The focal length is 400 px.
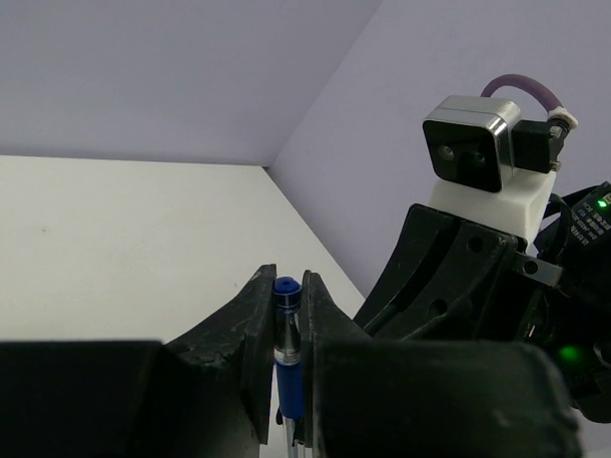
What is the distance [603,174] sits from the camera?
59.9cm

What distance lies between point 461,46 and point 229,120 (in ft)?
1.499

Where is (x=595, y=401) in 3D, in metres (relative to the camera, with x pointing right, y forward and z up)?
(0.183, 0.243, -0.108)

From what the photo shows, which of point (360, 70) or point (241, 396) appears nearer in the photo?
point (241, 396)

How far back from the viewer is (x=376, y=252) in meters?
0.853

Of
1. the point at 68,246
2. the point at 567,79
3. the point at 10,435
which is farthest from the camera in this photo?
the point at 567,79

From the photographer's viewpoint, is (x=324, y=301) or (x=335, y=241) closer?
(x=324, y=301)

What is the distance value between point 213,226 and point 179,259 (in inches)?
4.35

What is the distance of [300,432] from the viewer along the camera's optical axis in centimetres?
15.4

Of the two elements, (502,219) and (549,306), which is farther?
(549,306)

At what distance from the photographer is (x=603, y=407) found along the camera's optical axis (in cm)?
24.3

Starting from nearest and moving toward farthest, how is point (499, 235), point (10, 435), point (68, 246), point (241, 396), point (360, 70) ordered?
point (10, 435), point (241, 396), point (499, 235), point (68, 246), point (360, 70)

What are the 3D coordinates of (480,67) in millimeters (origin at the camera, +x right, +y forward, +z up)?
(309, 695, 285)

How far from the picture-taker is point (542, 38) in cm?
63.3

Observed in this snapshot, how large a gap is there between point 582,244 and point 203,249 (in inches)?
21.04

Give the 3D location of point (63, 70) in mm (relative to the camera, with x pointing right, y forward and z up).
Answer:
(-327, 529, 214)

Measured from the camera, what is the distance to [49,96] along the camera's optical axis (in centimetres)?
54.5

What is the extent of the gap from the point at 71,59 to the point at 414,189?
61.0 cm

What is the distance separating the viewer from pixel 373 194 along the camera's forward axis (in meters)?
0.845

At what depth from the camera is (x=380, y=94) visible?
81.7 cm

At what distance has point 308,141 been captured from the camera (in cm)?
93.8

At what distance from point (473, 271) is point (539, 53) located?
63.7 centimetres

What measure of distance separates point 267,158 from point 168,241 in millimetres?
438
